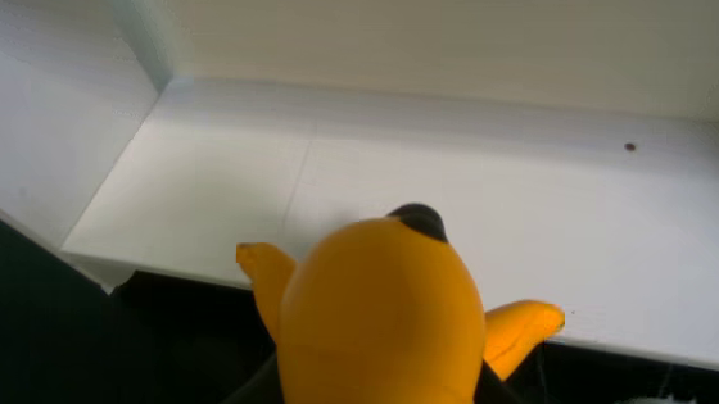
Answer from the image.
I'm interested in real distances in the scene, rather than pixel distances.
the spot at [687, 162]–the spot at [35, 153] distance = 19 in
measured depth of the spot at [136, 167] = 14 in
the spot at [642, 375] to the spot at [164, 108] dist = 18 in
the spot at [164, 108] vs the spot at [35, 153] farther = The spot at [164, 108]
the spot at [642, 375] depth from viewpoint = 13 in
straight-line distance the spot at [123, 57] to the spot at [136, 167] = 4 in
distance from camera to the spot at [687, 162] = 12 in
